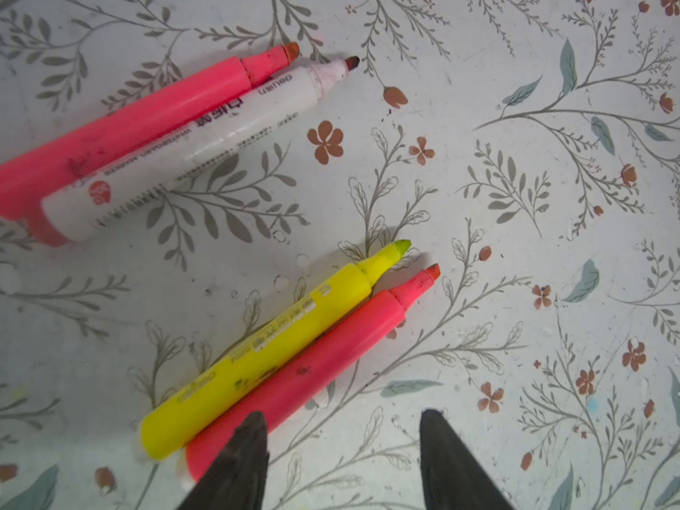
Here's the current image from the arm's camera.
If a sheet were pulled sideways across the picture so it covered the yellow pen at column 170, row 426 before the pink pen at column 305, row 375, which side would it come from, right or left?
left
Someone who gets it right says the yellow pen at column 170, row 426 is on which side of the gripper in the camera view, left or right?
left
